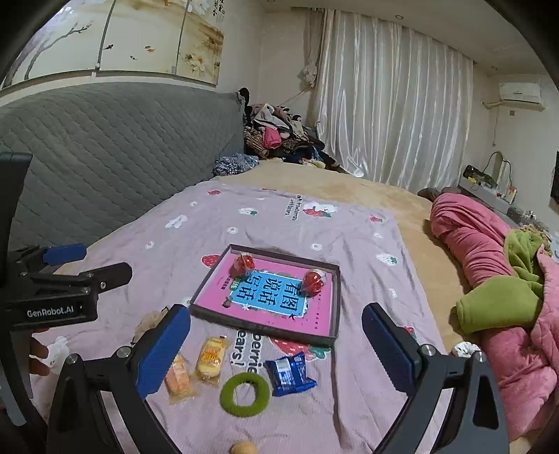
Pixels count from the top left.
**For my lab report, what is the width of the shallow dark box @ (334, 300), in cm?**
31.9 cm.

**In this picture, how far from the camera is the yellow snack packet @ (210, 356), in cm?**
31.2 cm.

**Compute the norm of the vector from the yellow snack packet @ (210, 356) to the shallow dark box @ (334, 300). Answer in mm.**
300 mm.

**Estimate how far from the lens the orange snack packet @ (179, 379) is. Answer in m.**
0.268 m.

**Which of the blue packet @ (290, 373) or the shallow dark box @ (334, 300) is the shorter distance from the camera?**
The blue packet.

